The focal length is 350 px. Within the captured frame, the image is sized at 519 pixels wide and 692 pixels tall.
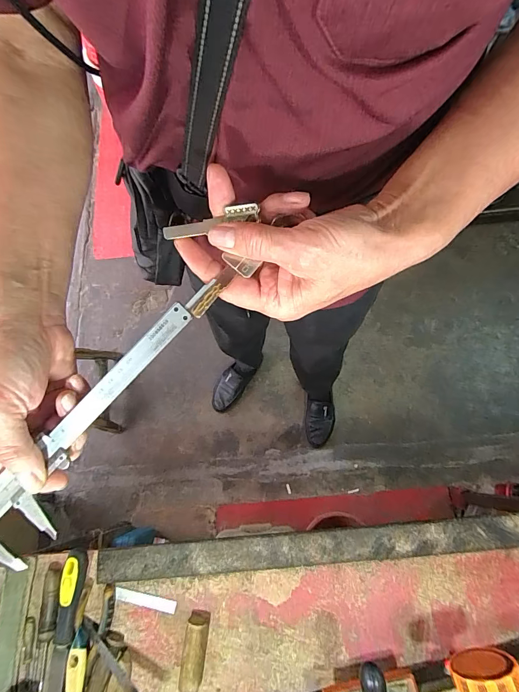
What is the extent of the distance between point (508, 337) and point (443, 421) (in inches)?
18.39

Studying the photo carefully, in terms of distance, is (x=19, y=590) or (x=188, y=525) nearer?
(x=19, y=590)

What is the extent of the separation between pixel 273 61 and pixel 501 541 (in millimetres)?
637

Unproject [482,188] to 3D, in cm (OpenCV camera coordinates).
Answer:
(14.7, -10.3, 22.7)

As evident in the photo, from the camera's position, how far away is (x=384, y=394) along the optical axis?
126.4 centimetres

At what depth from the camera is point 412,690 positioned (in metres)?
0.411

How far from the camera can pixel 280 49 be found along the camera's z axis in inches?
7.47

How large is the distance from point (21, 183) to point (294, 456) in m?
1.092

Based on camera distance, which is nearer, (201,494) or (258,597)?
(258,597)

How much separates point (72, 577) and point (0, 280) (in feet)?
1.390

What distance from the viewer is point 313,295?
225mm

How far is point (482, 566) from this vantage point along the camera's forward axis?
1.637 feet

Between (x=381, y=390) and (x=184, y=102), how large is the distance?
46.89 inches

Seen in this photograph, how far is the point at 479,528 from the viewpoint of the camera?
507 millimetres

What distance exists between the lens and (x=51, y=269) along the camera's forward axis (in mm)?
268

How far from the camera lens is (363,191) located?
0.972 ft

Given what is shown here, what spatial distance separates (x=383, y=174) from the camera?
28.5 cm

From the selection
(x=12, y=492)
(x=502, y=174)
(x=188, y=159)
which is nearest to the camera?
(x=502, y=174)

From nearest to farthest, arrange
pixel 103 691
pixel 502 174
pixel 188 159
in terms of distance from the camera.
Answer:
pixel 502 174 < pixel 188 159 < pixel 103 691

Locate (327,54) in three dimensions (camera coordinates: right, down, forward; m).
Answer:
(0.035, -0.153, 0.181)

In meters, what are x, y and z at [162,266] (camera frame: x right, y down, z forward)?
(-0.121, -0.100, 0.431)

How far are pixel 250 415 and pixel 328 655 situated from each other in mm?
787

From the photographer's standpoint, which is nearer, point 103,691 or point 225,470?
point 103,691
